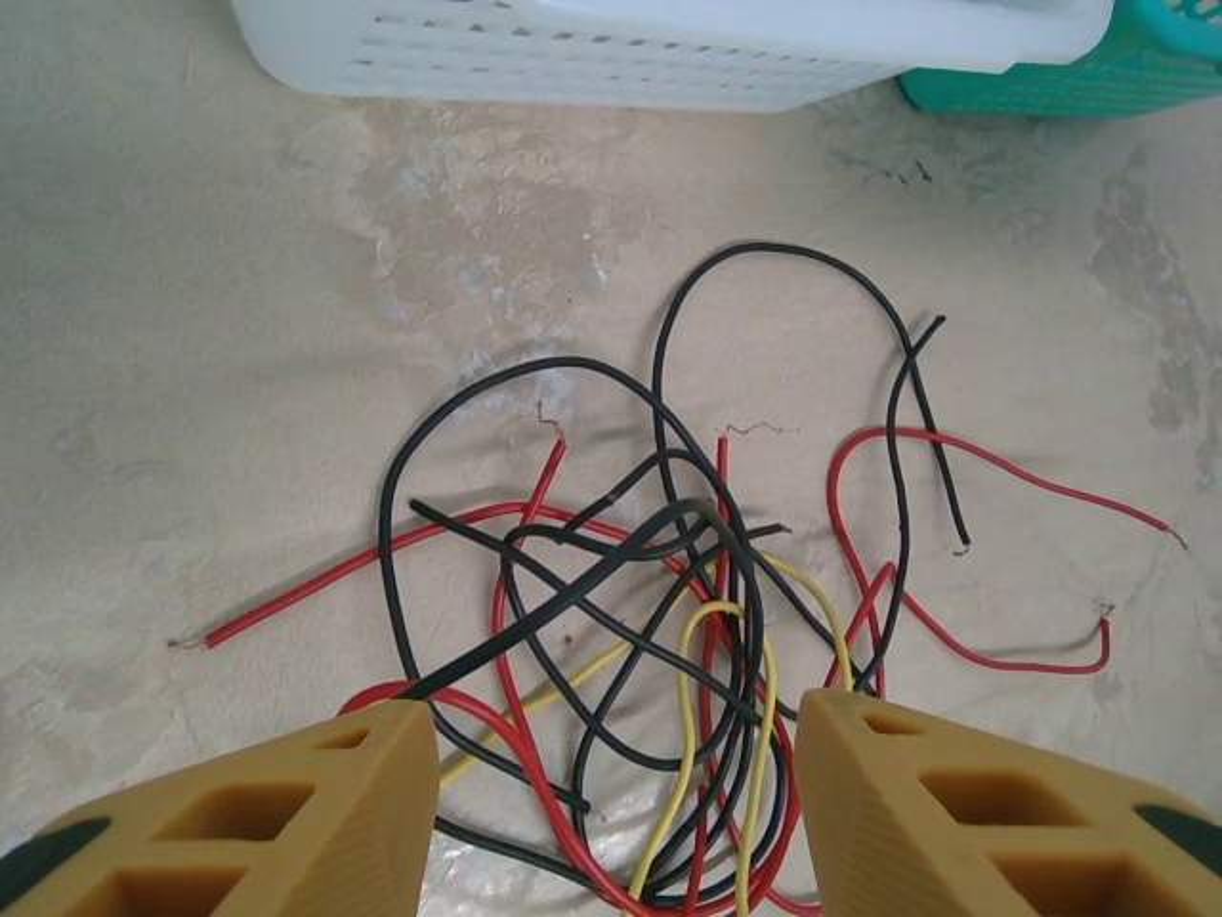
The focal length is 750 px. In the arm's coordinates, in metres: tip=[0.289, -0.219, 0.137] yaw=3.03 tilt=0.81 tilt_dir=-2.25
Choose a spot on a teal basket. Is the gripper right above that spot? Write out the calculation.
Teal basket: pixel (1156, 58)
Spot straight below the gripper: (386, 659)
Gap right in the picture: about 0.224 m
Gap up in the picture: about 0.200 m
Picture right, in the arm's axes = (cos(yaw), sin(yaw)) = (cos(3.03), sin(3.03)) = (-0.994, 0.111)
Picture up, in the arm's axes = (-sin(yaw), cos(yaw)) = (-0.111, -0.994)
Move = gap right * picture right + gap up * picture up = 0.224 * (-0.994, 0.111) + 0.200 * (-0.111, -0.994) = (-0.245, -0.174) m
Goal = tip + move = (0.289, -0.219) + (-0.245, -0.174) = (0.044, -0.393) m
Distance to move = sqrt((-0.245)^2 + (-0.174)^2) = 0.301 m
Lined up (within 0.02 m)? 0.301 >= 0.02, so no
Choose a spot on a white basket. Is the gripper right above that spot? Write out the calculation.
White basket: pixel (455, 46)
Spot straight below the gripper: (386, 659)
Gap right in the picture: about -0.006 m (measured parallel to the ground, though from here the point appears right of the landing spot)
Gap up in the picture: about 0.144 m
Picture right, in the arm's axes = (cos(yaw), sin(yaw)) = (cos(3.03), sin(3.03)) = (-0.994, 0.111)
Picture up, in the arm's axes = (-sin(yaw), cos(yaw)) = (-0.111, -0.994)
Move = gap right * picture right + gap up * picture up = -0.006 * (-0.994, 0.111) + 0.144 * (-0.111, -0.994) = (-0.010, -0.144) m
Goal = tip + move = (0.289, -0.219) + (-0.010, -0.144) = (0.279, -0.363) m
Distance to move = sqrt((-0.010)^2 + (-0.144)^2) = 0.144 m
Lined up (within 0.02 m)? 0.144 >= 0.02, so no
